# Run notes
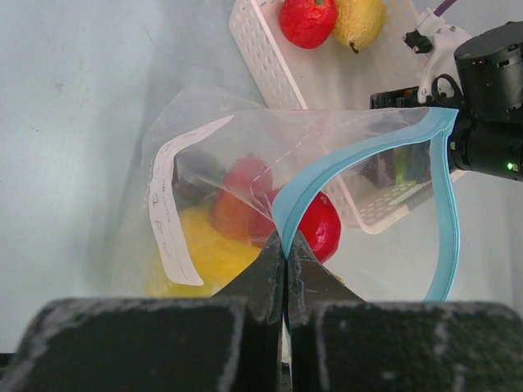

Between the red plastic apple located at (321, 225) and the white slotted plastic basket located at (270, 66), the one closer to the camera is the red plastic apple.
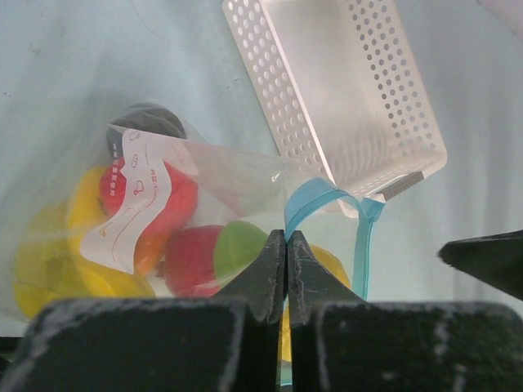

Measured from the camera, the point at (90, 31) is 0.345 meters away.
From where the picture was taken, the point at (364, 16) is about 0.490 meters away.
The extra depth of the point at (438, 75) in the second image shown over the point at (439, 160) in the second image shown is 0.166 meters.
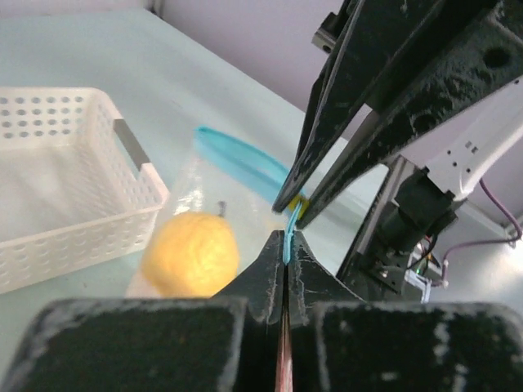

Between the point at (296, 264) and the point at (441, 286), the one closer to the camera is the point at (296, 264).
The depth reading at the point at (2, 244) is 0.288 meters.
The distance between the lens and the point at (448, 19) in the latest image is 0.108 meters.
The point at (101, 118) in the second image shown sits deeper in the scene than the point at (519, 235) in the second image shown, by 0.148 meters.
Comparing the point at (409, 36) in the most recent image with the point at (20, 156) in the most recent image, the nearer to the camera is the point at (409, 36) in the most recent image.
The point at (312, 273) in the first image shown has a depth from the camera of 0.096 meters.
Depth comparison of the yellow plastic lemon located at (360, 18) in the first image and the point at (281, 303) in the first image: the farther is the yellow plastic lemon located at (360, 18) in the first image.
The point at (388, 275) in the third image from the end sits 0.448 meters from the camera.
